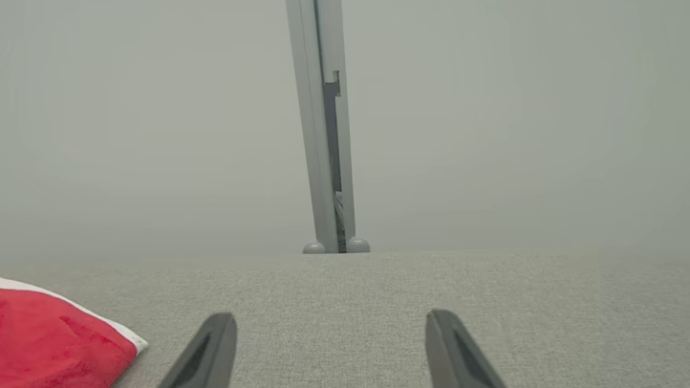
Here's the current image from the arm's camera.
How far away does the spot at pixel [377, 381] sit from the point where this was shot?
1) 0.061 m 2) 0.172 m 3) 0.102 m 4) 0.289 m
4
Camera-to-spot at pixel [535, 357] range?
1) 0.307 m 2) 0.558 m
1
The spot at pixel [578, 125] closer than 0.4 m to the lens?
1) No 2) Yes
1
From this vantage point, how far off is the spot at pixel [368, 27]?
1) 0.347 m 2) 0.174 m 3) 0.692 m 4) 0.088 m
3
